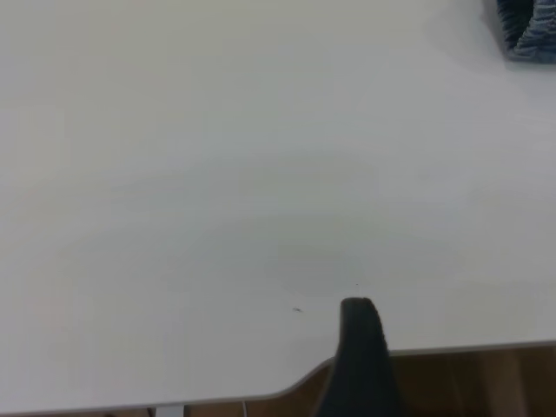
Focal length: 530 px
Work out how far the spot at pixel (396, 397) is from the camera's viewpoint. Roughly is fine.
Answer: 0.09 m
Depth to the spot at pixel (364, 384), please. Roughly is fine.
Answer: 0.09 m
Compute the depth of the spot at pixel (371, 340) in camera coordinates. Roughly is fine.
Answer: 0.10 m
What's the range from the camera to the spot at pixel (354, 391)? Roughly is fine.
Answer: 0.09 m
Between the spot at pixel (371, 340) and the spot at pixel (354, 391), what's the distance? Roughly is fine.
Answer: 0.02 m
